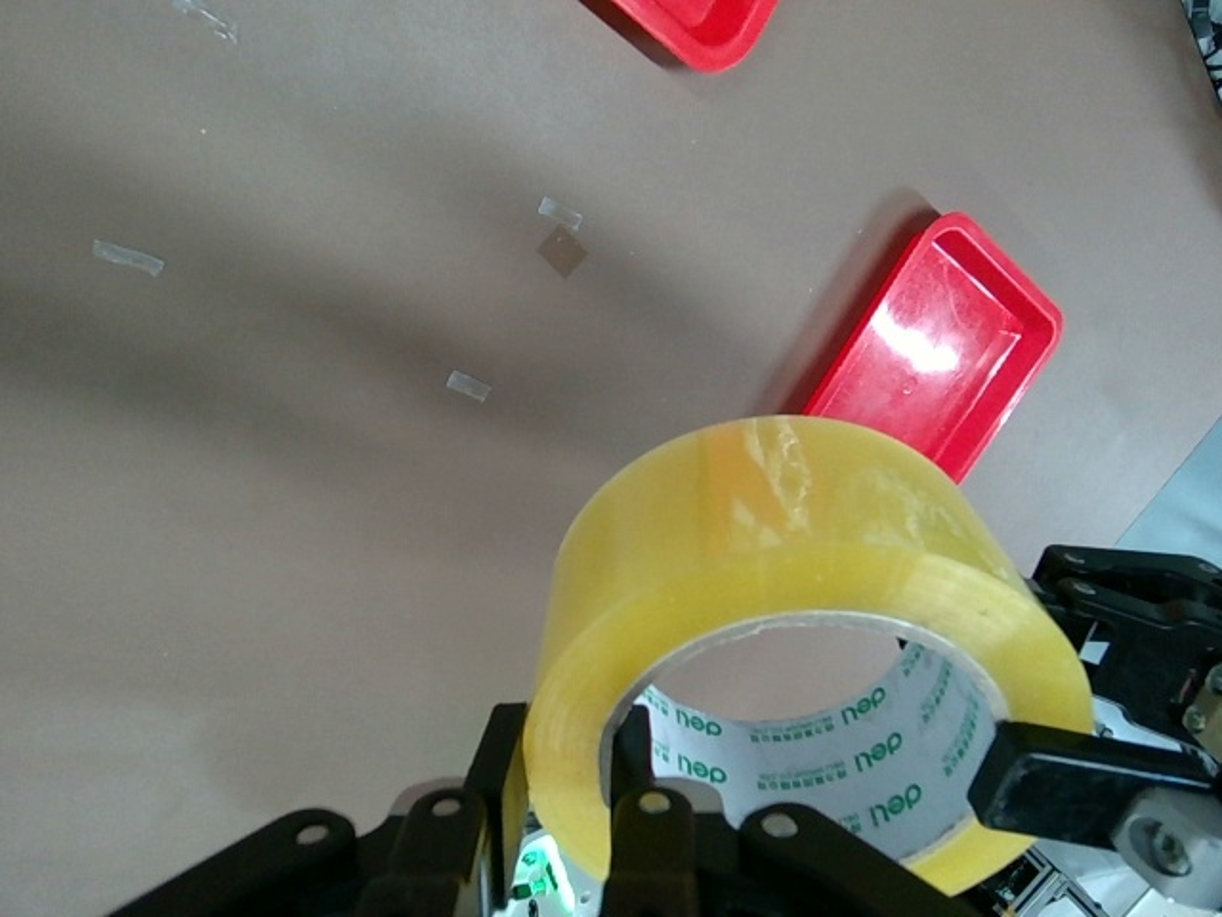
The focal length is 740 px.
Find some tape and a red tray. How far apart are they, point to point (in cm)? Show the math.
Tape: at (749, 526), depth ≈ 12.0 cm
Red tray: at (957, 335), depth ≈ 73.7 cm
Offset in the image plane ≈ 34.9 cm
Depth offset = 73.7 - 12.0 = 61.7 cm
Straight-line distance = sqrt(offset in the image plane^2 + depth offset^2) = sqrt(34.9^2 + 61.7^2) = 70.9 cm
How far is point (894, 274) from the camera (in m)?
0.641
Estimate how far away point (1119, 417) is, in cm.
97.3
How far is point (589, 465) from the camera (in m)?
0.607
